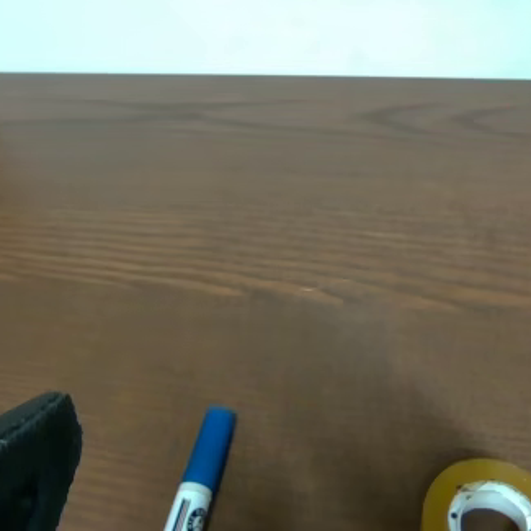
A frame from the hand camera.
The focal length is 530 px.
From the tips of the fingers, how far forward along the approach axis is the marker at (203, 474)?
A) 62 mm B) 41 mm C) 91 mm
C
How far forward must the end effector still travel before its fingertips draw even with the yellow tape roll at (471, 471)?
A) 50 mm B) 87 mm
B
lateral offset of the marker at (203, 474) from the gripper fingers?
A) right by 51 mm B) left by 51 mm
B
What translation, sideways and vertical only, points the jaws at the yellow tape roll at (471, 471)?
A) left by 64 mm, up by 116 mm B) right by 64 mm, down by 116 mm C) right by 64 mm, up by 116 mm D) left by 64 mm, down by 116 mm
B
